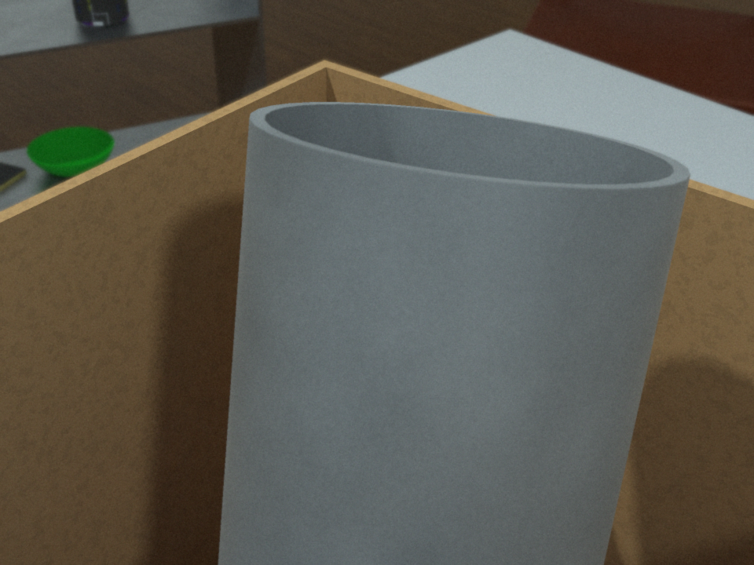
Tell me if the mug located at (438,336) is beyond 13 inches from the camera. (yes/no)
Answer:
no
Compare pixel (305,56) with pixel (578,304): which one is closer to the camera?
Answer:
Pixel (578,304) is in front.
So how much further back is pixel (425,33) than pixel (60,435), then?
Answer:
About 101.8 inches.
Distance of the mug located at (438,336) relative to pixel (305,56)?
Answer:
Roughly 104.0 inches.
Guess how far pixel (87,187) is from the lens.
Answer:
I'd say 9.8 inches.
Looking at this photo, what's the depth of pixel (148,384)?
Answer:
11.8 inches.
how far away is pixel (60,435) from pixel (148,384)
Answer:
About 1.4 inches.
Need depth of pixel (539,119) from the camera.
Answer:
Its depth is about 30.7 inches.
